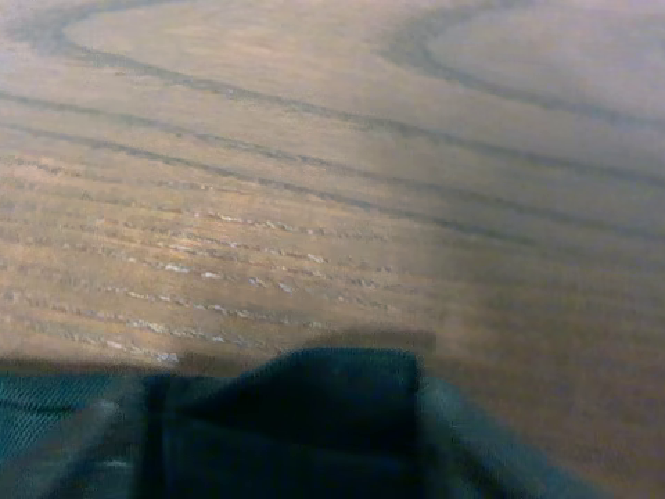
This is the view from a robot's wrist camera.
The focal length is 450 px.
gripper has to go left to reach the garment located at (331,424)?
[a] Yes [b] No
[b] No

